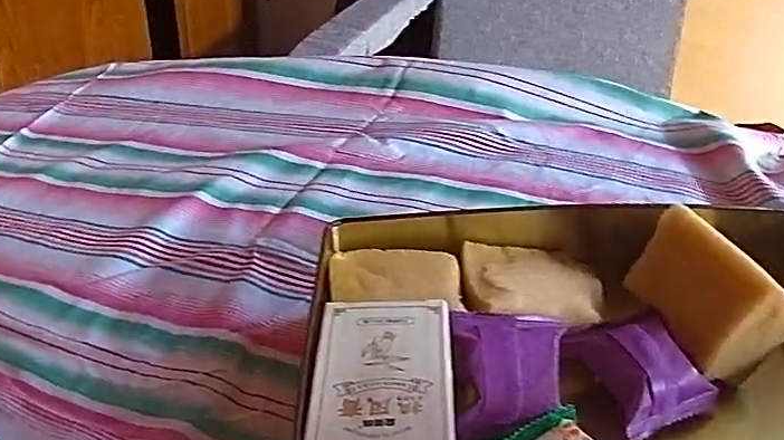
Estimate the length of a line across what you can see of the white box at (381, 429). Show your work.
Actual size ≈ 5.2 cm
Edge pixels: (304, 429), (453, 429)
Size in pixels = 453 - 304 = 149 px
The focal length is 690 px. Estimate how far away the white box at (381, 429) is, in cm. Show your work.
Distance = focal length × actual size / size in pixels = 690 × 5.2 / 149 = 24.1 cm
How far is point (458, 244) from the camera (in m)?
0.352
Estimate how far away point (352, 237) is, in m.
0.342
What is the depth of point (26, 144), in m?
0.526
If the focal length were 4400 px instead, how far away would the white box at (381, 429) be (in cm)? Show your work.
Distance = focal length × actual size / size in pixels = 4400 × 5.2 / 149 = 153.6 cm
